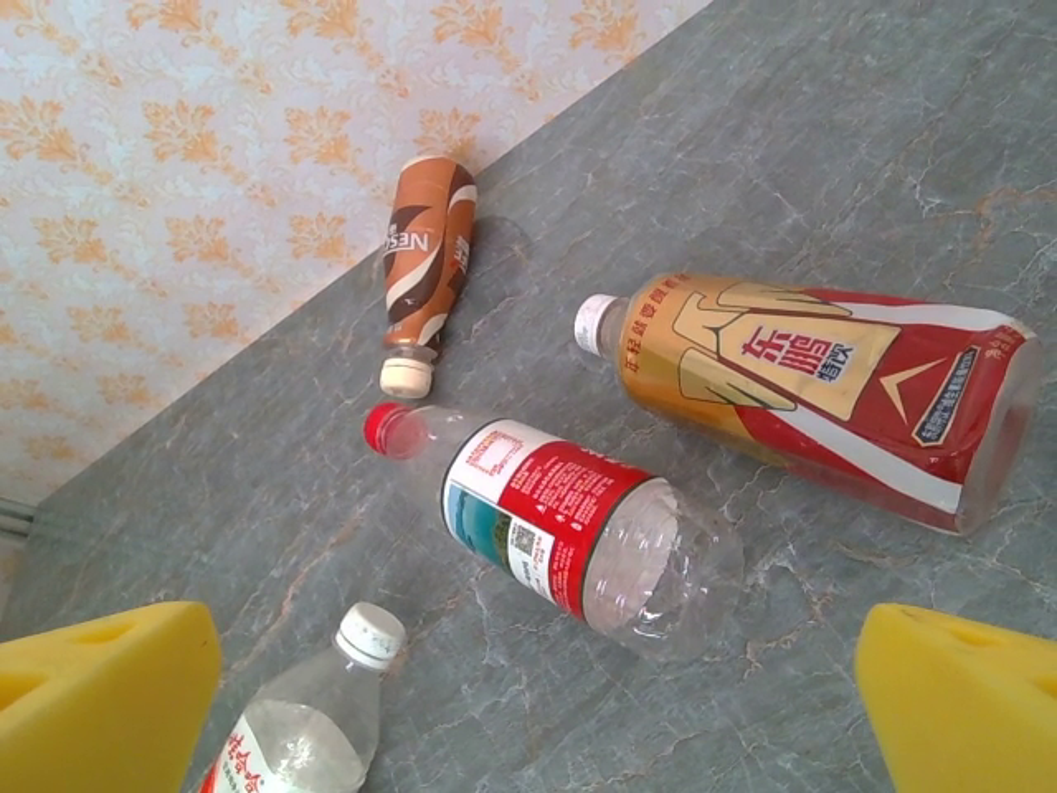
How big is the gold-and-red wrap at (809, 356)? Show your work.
Actual size: about 13.7 cm
Edge pixels: (643, 289), (987, 428)
Apparent size = sqrt((987 - 643)^2 + (428 - 289)^2) = 371 px
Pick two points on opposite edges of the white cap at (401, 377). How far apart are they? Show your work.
Actual size: about 3.3 cm
Edge pixels: (380, 376), (431, 380)
Apparent size = sqrt((431 - 380)^2 + (380 - 376)^2) = 51 px
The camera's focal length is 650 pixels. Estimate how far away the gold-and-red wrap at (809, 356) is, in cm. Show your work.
Depth = focal length * actual size / apparent size = 650 * 13.7 / 371 = 24.0 cm
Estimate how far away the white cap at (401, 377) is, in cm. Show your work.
Depth = focal length * actual size / apparent size = 650 * 3.3 / 51 = 42.1 cm
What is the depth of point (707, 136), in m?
0.39
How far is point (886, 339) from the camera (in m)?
0.21
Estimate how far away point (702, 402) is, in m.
0.25
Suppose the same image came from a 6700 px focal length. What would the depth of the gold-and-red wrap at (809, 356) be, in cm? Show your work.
Depth = focal length * actual size / apparent size = 6700 * 13.7 / 371 = 247.4 cm
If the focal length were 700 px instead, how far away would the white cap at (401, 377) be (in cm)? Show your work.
Depth = focal length * actual size / apparent size = 700 * 3.3 / 51 = 45.3 cm
